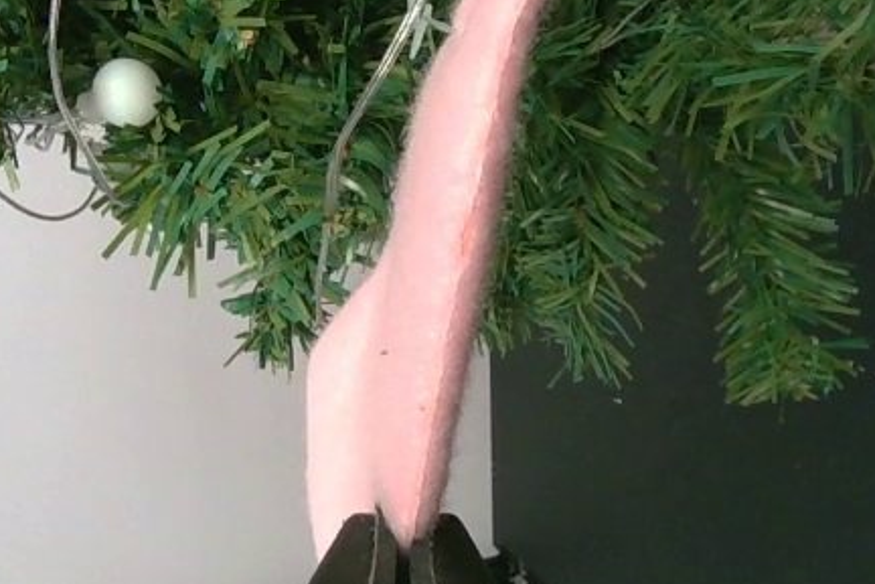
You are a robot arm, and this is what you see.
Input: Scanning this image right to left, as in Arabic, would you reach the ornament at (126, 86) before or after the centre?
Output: after
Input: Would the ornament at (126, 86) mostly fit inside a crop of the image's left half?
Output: yes
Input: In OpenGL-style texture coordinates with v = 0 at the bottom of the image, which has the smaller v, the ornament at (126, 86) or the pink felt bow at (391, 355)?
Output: the pink felt bow
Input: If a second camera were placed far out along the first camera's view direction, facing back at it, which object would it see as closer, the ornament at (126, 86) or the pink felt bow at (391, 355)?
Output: the ornament
